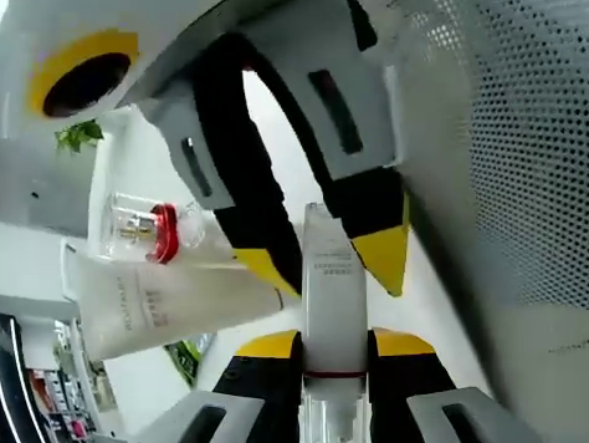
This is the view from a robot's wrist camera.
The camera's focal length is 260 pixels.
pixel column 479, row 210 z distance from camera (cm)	16.3
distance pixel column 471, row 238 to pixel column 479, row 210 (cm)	2.2
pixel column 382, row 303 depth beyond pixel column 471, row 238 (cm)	3.1
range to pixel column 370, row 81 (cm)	6.0
